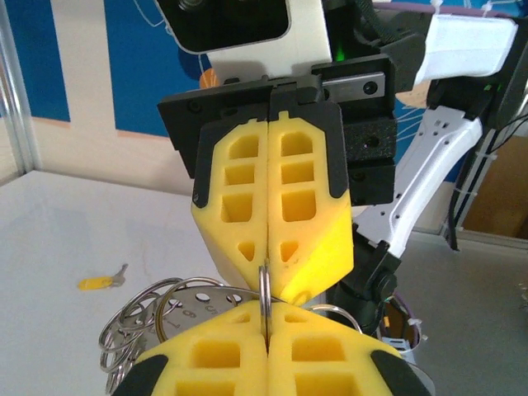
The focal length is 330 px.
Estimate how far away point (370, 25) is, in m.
0.212
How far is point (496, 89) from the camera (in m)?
0.367
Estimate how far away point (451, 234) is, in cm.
70.2
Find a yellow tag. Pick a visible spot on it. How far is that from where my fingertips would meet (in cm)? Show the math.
Where the fingertips would meet: at (269, 318), depth ≈ 9.4 cm
Yellow tag: at (92, 284), depth ≈ 49.5 cm
Forward = object depth - fingertip depth = 49.5 - 9.4 = 40.1 cm
Right of the fingertips ≈ -26.6 cm
Down from the fingertips ≈ 9.9 cm
Distance = sqrt(forward^2 + right^2 + down^2) = sqrt(40.1^2 + (-26.6)^2 + 9.9^2) = 49.1 cm
